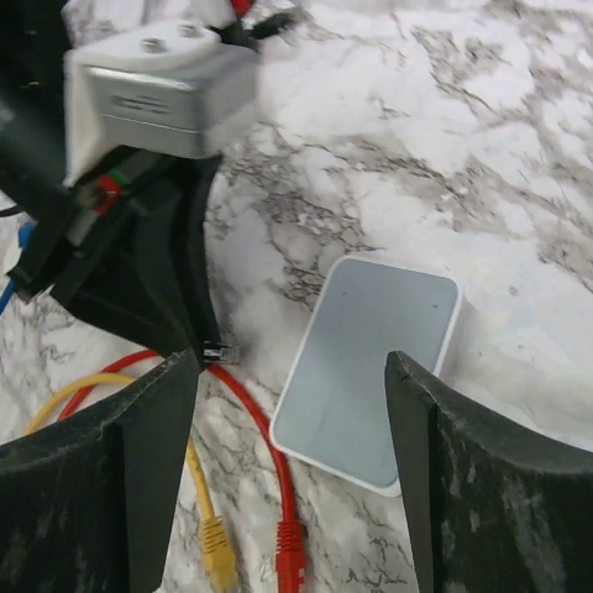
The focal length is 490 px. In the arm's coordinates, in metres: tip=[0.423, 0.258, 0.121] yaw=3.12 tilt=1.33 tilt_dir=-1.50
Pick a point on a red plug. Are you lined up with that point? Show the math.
Red plug: at (292, 559)
Spot straight below the gripper: (360, 416)
Error right in the picture ≈ -0.040 m
Error up in the picture ≈ -0.059 m
Picture right, in the arm's axes = (cos(yaw), sin(yaw)) = (cos(3.12), sin(3.12)) = (-1.000, 0.022)
Picture up, in the arm's axes = (-sin(yaw), cos(yaw)) = (-0.022, -1.000)
Move = error right × picture right + error up × picture up = -0.040 × (-1.000, 0.022) + (-0.059) × (-0.022, -1.000) = (0.041, 0.058) m
New position = tip + move = (0.423, 0.258) + (0.041, 0.058) = (0.464, 0.316) m
Distance to move = √(0.041² + 0.058²) = 0.071 m
Lined up (within 0.02 m)? 0.071 ≥ 0.02, so no
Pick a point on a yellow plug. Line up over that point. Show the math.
Yellow plug: at (218, 549)
Spot straight below the gripper: (360, 416)
Error right in the picture ≈ -0.077 m
Error up in the picture ≈ -0.055 m
Picture right, in the arm's axes = (cos(yaw), sin(yaw)) = (cos(3.12), sin(3.12)) = (-1.000, 0.022)
Picture up, in the arm's axes = (-sin(yaw), cos(yaw)) = (-0.022, -1.000)
Move = error right × picture right + error up × picture up = -0.077 × (-1.000, 0.022) + (-0.055) × (-0.022, -1.000) = (0.078, 0.053) m
New position = tip + move = (0.423, 0.258) + (0.078, 0.053) = (0.501, 0.311) m
Distance to move = √(0.078² + 0.053²) = 0.094 m
Already lined up (within 0.02 m)? 0.094 ≥ 0.02, so no
